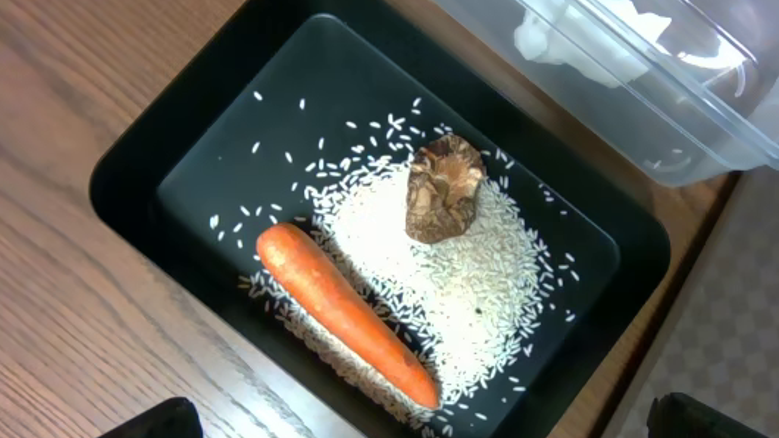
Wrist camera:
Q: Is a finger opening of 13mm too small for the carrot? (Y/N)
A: Y.
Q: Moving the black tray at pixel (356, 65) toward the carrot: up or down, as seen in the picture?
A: down
